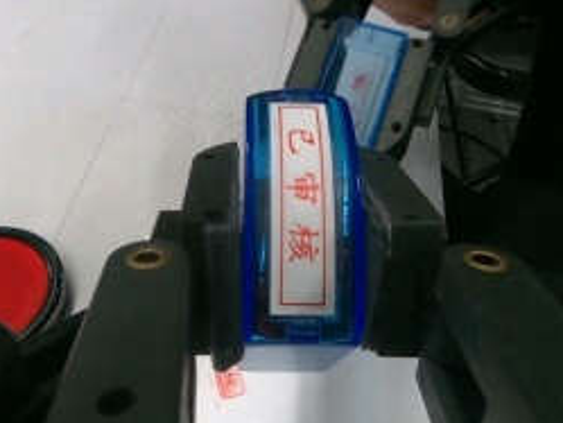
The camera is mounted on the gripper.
How far away does the blue stamp seen at 301,227 sit from the point where this was shot?
4 inches
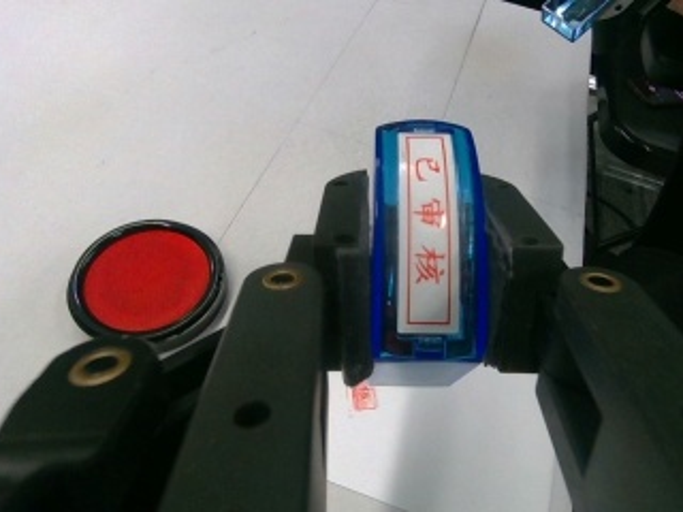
How far away does the blue stamp seen at 427,246 sit from the point where this was shot?
4 inches
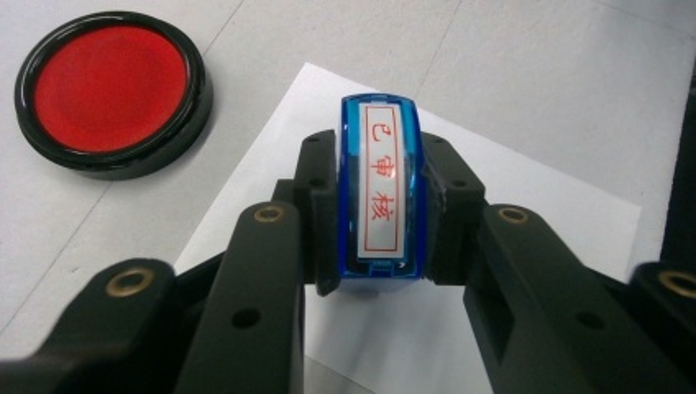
How far away does the blue stamp seen at 383,186 sit from the point where this was shot?
4 inches
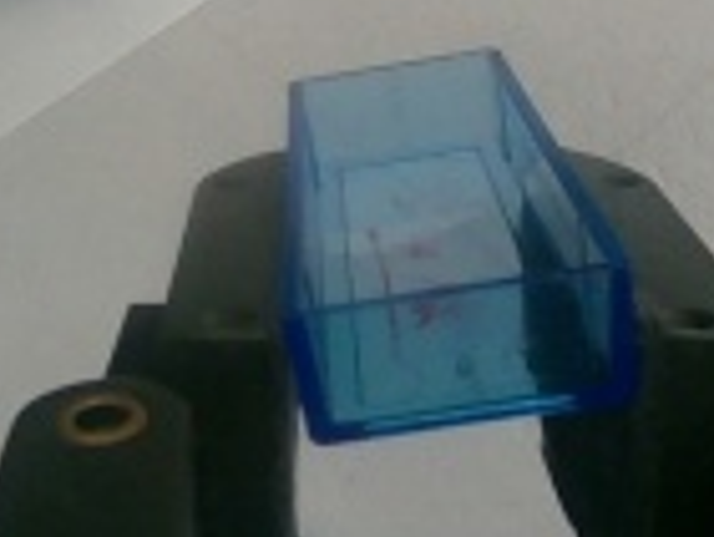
How far away does the point at 245,73 sit from the point where this was shot?
9 inches
